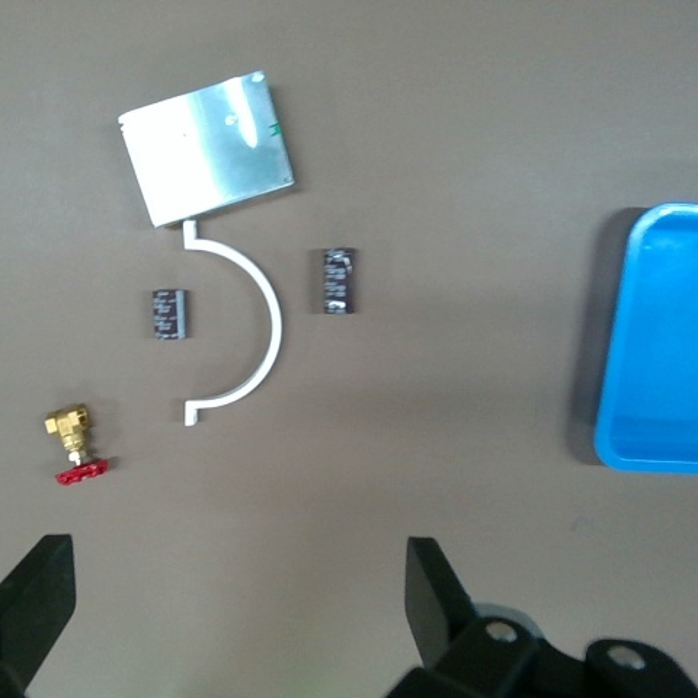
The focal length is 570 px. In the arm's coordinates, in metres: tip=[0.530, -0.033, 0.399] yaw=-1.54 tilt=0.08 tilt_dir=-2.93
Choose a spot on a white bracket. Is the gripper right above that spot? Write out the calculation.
White bracket: at (194, 243)
Spot straight below the gripper: (258, 349)
Error right in the picture ≈ -0.057 m
Error up in the picture ≈ 0.104 m
Picture right, in the arm's axes = (cos(yaw), sin(yaw)) = (cos(-1.54), sin(-1.54)) = (0.031, -1.000)
Picture up, in the arm's axes = (-sin(yaw), cos(yaw)) = (1.000, 0.031)
Move = error right · picture right + error up · picture up = -0.057 · (0.031, -1.000) + 0.104 · (1.000, 0.031) = (0.102, 0.060) m
New position = tip + move = (0.530, -0.033) + (0.102, 0.060) = (0.632, 0.027) m
Distance to move = √(0.102² + 0.060²) = 0.118 m
Lined up (within 0.02 m)? 0.118 ≥ 0.02, so no
